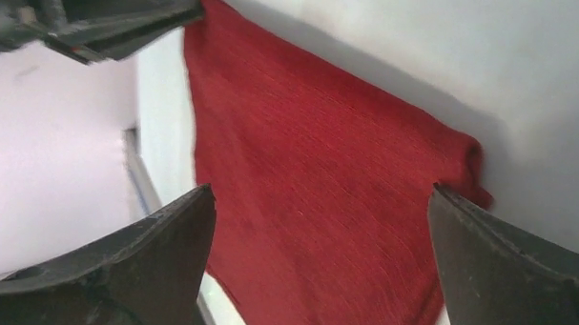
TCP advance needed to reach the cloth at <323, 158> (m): 0.040
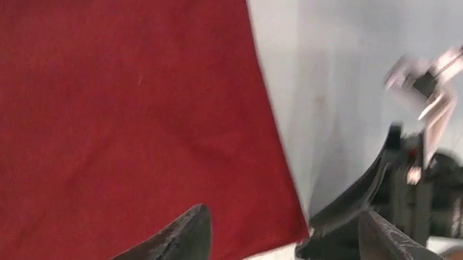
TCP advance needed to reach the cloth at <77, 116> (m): 0.126
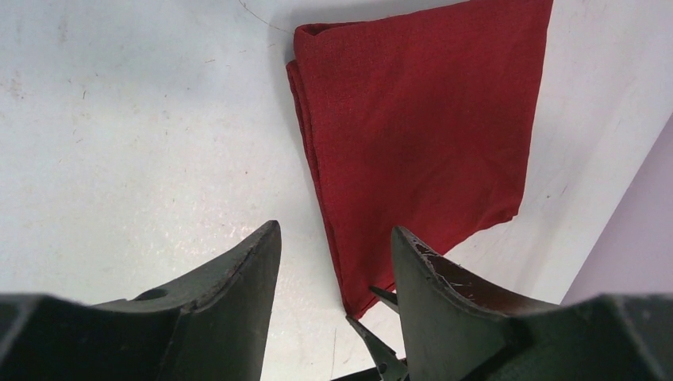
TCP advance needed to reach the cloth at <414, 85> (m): 0.132
